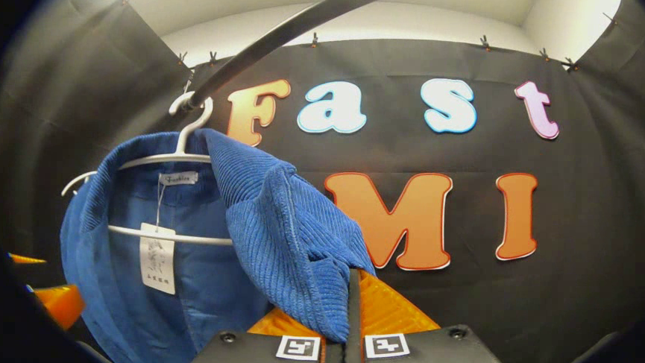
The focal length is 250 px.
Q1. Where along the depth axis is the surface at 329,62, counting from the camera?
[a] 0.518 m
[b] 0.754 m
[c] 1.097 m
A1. [b]

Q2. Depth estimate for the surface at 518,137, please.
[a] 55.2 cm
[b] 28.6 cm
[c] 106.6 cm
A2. [a]

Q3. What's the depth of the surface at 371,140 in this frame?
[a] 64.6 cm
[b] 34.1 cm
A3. [a]

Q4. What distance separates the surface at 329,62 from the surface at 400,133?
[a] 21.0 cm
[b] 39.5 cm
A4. [b]

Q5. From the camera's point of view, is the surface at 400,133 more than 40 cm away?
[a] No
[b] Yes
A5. [b]

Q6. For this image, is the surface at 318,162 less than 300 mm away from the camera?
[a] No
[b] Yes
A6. [a]

